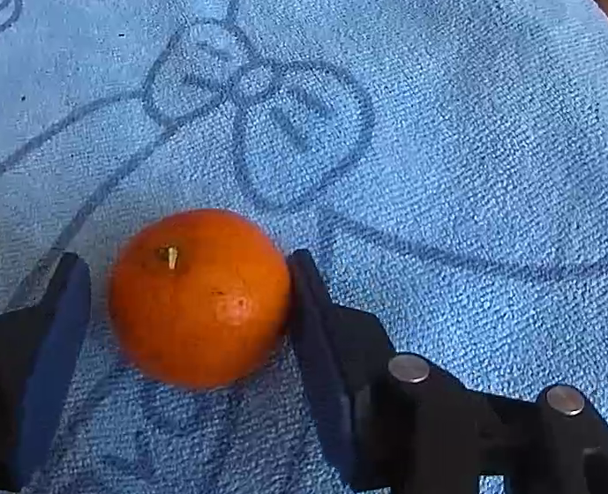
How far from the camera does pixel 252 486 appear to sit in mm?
111

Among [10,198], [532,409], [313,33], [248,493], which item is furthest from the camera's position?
[313,33]

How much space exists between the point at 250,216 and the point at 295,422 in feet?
0.173

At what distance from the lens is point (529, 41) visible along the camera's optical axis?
14.1cm

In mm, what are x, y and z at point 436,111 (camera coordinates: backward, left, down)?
(-143, -37, -35)

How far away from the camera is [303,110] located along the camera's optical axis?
14.5cm

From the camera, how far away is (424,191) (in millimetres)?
136

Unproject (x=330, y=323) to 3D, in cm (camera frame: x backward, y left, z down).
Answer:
(-9.9, -0.5, 1.4)

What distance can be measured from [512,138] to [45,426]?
0.407 feet

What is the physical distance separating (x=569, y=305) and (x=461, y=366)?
3.0 centimetres

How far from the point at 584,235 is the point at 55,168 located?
0.143 m

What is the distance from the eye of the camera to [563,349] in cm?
11.4

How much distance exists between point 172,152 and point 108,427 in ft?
0.252

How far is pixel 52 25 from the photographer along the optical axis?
165mm

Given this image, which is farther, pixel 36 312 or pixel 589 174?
pixel 589 174

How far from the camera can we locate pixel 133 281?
0.102 meters

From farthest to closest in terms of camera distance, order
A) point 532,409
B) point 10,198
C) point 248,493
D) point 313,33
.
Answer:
1. point 313,33
2. point 10,198
3. point 248,493
4. point 532,409

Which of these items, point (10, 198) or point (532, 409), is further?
point (10, 198)

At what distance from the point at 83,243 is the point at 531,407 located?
0.112 metres

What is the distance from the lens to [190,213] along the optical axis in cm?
11.2

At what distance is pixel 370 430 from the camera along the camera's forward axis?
79 mm

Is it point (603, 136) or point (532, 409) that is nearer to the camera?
point (532, 409)

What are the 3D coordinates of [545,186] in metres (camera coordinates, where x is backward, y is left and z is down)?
(-0.129, -0.062, -0.012)
